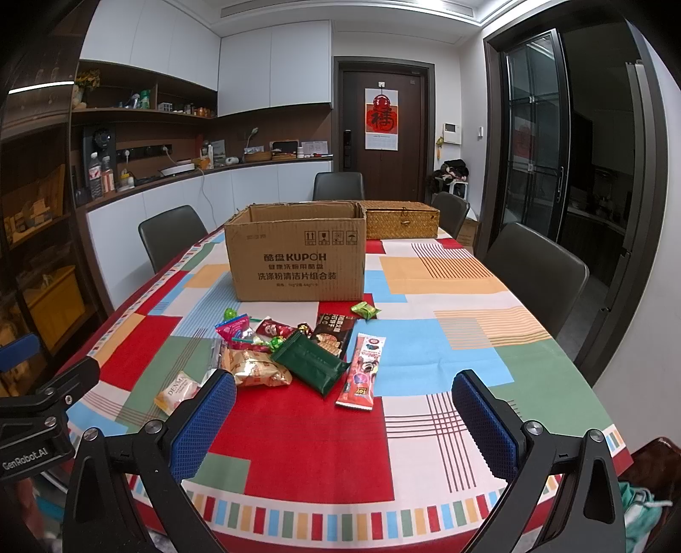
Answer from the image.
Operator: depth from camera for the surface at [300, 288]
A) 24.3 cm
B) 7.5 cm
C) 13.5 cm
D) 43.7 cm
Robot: D) 43.7 cm
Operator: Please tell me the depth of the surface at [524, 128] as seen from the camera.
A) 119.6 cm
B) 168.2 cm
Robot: A) 119.6 cm
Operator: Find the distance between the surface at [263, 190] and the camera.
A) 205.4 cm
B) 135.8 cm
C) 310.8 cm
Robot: A) 205.4 cm
